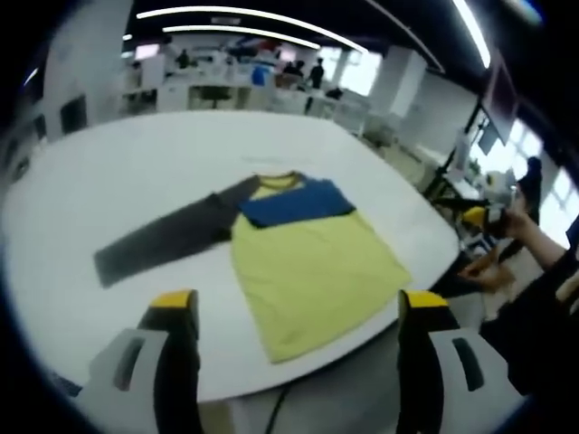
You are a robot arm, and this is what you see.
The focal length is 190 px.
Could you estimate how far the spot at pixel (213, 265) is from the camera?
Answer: 12.2 inches
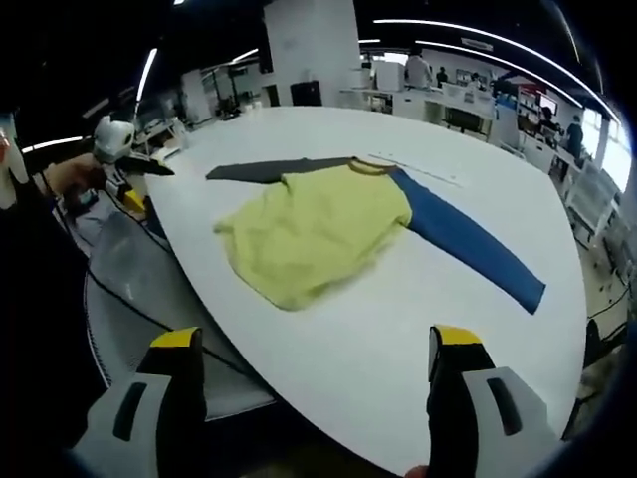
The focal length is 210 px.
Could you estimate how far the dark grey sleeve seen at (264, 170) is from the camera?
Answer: 22.8 inches
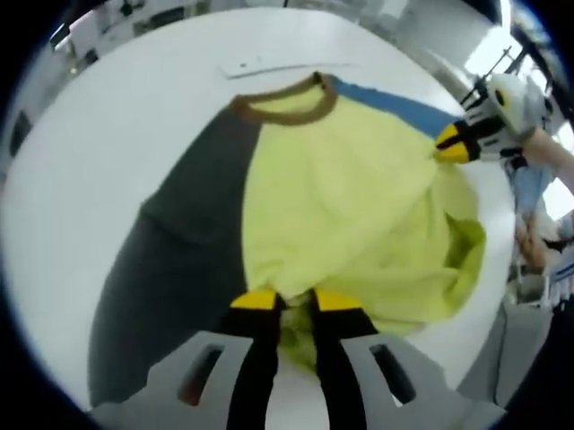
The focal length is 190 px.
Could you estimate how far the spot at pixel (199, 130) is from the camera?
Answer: 6.4 inches
